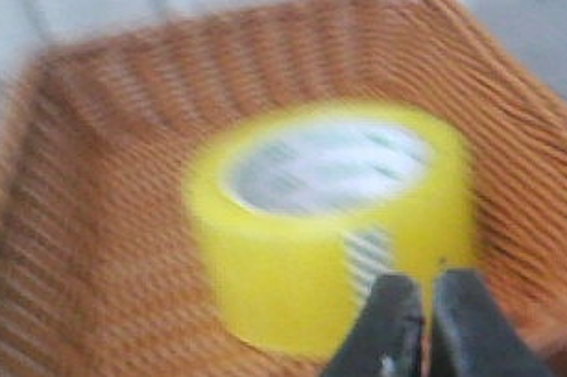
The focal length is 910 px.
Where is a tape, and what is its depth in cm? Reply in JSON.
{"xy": [279, 224], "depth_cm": 32.6}
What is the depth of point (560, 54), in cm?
60.5
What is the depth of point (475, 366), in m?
0.09
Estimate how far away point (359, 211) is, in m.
0.33
